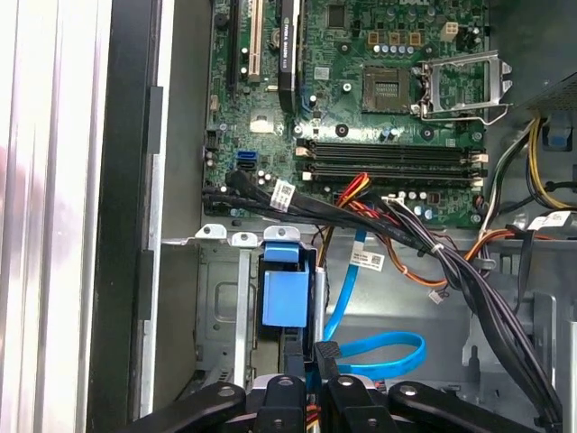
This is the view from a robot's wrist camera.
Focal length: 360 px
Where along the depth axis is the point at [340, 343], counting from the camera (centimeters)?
32.3 cm

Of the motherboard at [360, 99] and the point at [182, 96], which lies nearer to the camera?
The point at [182, 96]

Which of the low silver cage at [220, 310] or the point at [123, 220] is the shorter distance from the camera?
The point at [123, 220]

